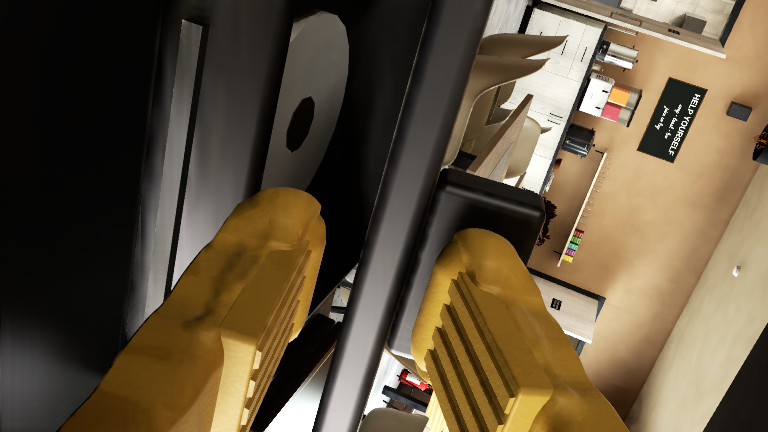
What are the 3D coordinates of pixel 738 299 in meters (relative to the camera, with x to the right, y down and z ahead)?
(3.444, 0.811, 7.077)

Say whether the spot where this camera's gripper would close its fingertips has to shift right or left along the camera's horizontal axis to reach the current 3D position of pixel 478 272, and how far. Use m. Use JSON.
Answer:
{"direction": "right", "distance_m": 0.018}

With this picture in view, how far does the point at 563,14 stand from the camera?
805.0 cm

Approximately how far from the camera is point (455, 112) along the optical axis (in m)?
0.13

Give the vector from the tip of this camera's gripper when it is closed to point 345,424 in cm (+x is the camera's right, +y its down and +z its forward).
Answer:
(-0.6, 3.3, 2.2)

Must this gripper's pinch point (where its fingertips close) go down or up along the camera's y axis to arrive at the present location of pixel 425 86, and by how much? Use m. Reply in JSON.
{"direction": "up", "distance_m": 0.034}

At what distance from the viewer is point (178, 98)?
13.6 centimetres

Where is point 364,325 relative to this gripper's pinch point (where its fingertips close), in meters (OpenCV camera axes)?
(-0.001, 0.010, 0.011)

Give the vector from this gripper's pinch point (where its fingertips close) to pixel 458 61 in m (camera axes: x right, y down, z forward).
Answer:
(0.015, -0.038, -0.014)

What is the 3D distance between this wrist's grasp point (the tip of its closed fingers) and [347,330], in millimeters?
18

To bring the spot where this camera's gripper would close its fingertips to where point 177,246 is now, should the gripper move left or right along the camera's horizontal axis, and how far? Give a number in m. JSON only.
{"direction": "left", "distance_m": 0.040}

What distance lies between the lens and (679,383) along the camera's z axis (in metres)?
7.98

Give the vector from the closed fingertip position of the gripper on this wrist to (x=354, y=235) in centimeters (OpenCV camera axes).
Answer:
(-0.8, -0.5, 12.3)

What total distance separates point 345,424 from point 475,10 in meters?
0.09

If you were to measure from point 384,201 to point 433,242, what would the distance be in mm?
12

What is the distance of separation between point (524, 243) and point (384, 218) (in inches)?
1.03

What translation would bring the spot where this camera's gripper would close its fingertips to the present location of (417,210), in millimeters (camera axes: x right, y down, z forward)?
(9, -13, -1)

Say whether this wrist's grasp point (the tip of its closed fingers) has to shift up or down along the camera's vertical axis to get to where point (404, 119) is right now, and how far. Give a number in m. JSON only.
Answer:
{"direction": "up", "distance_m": 0.029}

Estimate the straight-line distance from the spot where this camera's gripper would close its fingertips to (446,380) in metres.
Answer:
0.02

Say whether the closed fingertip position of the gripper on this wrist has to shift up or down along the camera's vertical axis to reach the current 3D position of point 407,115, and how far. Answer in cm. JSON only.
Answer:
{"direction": "up", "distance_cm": 2.9}
